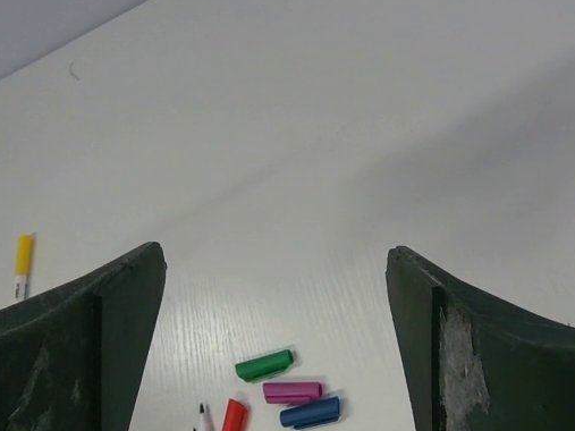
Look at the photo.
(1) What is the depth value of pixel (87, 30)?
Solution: Pixel (87, 30) lies at roughly 55.6 centimeters from the camera.
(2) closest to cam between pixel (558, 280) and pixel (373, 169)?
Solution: Between pixel (558, 280) and pixel (373, 169), the one that comes first in depth is pixel (558, 280).
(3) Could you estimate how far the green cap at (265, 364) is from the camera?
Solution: From the lens, the green cap at (265, 364) is about 31.9 centimeters away.
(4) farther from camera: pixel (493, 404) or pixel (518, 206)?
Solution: Depth comparison of pixel (493, 404) and pixel (518, 206): the farther is pixel (518, 206).
